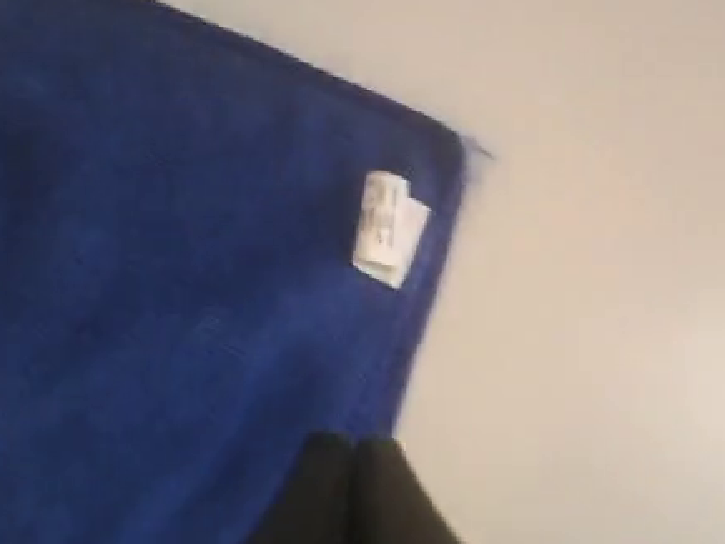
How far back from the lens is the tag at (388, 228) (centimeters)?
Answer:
23.0
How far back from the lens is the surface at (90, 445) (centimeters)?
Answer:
19.9
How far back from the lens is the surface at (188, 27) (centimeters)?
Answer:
23.4
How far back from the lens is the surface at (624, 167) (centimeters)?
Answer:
25.7
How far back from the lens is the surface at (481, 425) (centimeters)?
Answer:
22.6
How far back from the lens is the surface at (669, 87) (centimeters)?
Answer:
26.7
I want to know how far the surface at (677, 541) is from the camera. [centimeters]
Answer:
23.0
